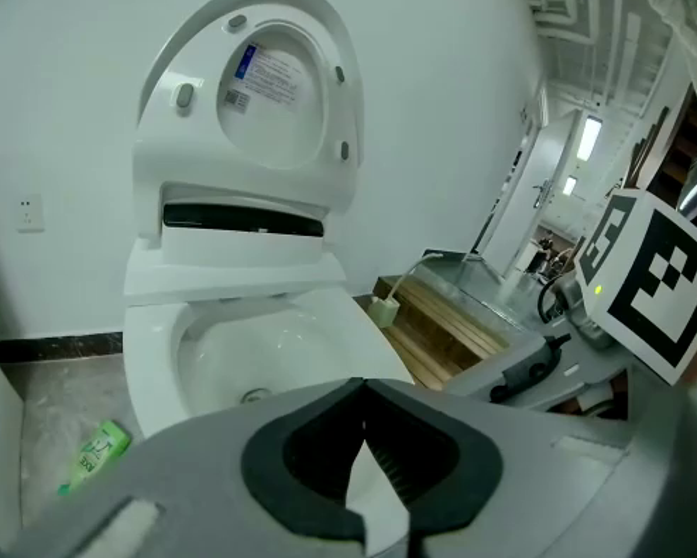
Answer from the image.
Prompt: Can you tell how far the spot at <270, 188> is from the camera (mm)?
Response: approx. 335 millimetres

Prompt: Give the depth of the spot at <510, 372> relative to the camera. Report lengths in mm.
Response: approx. 114 millimetres

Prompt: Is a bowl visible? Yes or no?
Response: yes

